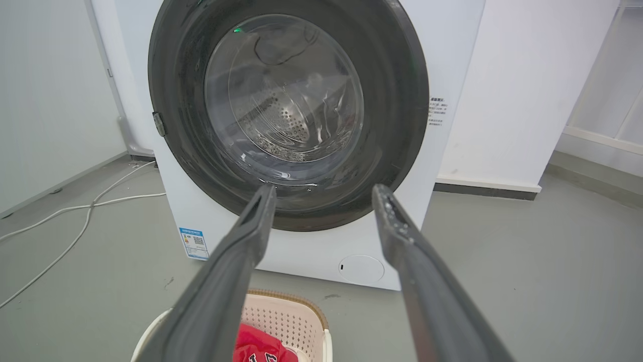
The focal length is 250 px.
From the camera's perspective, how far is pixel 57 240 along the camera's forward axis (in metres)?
0.81

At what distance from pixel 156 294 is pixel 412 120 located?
75.7 cm

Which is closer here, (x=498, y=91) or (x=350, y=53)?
(x=350, y=53)

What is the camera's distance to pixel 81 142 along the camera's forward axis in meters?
1.05

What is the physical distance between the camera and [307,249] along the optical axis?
0.63 m

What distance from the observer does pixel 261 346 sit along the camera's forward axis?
0.48 m

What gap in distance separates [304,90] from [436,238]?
2.336ft

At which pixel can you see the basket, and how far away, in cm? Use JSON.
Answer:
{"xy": [286, 314], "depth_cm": 50.3}

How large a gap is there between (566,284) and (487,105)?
25.35 inches

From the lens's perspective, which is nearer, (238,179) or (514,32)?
(238,179)

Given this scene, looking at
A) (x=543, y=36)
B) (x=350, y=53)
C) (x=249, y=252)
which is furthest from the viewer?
(x=543, y=36)

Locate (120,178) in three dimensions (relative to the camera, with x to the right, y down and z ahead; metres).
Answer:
(-0.979, 0.003, 1.187)

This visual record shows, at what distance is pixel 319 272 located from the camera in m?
0.67

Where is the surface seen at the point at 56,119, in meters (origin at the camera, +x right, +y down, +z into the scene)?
(-1.055, -0.235, 0.936)

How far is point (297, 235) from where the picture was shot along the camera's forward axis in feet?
1.99

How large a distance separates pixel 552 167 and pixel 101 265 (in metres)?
2.03

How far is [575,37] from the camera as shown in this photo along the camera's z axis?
0.77 m

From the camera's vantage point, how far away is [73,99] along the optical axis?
98.4 cm
